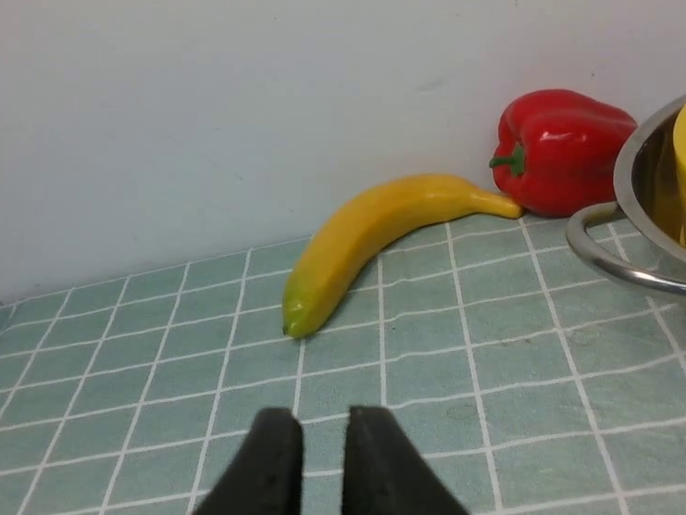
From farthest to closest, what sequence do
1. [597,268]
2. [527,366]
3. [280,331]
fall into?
[280,331] > [527,366] > [597,268]

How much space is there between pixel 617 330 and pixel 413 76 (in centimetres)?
21.1

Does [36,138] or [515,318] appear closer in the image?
[515,318]

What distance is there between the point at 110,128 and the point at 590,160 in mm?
304

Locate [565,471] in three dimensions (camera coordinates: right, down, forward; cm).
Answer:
(9.2, 8.8, 35.1)

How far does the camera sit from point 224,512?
8.6 centimetres

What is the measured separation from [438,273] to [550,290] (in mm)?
71

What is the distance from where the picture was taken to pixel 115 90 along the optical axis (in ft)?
1.760

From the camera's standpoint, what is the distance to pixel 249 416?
0.435 metres

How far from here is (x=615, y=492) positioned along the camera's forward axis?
0.336m

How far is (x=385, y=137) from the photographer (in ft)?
1.824

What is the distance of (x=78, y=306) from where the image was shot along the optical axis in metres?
0.590

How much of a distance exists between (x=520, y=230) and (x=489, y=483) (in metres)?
0.209

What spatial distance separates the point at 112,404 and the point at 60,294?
0.555 feet

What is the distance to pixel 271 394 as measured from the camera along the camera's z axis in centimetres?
44.5

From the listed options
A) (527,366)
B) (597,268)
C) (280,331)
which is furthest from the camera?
(280,331)

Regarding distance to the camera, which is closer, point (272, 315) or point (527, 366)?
point (527, 366)

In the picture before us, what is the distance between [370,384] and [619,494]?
0.138 meters

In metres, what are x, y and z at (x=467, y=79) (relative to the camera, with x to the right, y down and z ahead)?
(0.079, -0.114, 0.538)

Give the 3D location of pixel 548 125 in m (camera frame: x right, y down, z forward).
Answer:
(0.120, -0.077, 0.496)

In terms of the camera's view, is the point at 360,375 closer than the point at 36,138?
Yes

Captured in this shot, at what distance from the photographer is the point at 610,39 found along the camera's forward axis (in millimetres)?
529

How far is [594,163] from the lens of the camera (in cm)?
49.7
